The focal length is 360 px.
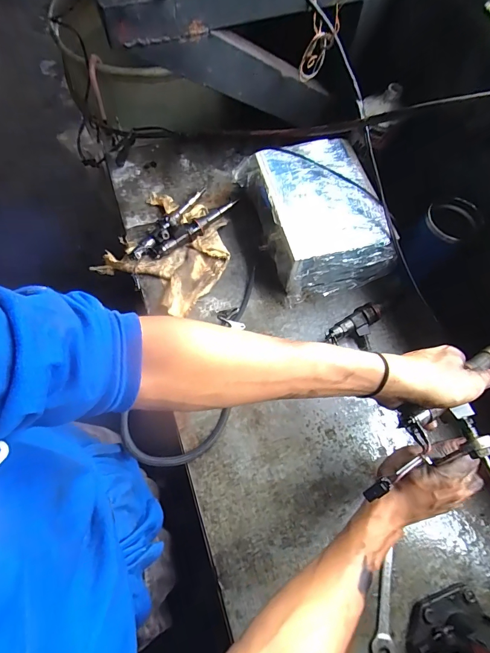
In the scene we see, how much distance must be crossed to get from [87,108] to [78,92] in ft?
0.134

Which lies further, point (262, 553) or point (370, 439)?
point (370, 439)

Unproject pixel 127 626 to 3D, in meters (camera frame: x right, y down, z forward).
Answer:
(-0.107, 0.272, 0.325)

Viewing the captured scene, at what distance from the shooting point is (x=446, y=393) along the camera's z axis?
0.324 metres

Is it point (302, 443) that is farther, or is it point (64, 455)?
point (302, 443)

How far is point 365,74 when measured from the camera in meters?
0.638

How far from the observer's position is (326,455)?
56.7cm

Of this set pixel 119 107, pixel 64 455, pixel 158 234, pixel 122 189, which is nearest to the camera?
pixel 64 455

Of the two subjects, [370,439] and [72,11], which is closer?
[370,439]

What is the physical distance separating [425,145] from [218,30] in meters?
0.369

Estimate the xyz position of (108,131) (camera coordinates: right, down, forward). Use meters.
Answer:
(-0.373, -0.533, 0.981)

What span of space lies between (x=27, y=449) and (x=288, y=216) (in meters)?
0.501

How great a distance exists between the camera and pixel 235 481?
54.8 cm

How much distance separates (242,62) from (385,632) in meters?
0.855

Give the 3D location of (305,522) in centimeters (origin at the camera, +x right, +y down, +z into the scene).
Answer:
(8.9, 29.0, 52.9)

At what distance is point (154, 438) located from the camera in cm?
56.3

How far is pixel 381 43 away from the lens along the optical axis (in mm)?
608

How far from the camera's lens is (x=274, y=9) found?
517mm

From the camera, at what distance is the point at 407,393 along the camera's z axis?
13.03 inches

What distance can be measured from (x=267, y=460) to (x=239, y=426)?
0.068 metres

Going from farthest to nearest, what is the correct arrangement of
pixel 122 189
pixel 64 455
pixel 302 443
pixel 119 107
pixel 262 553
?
pixel 119 107
pixel 122 189
pixel 302 443
pixel 262 553
pixel 64 455

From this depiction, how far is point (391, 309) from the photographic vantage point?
2.127ft

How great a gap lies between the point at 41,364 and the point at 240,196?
0.616m
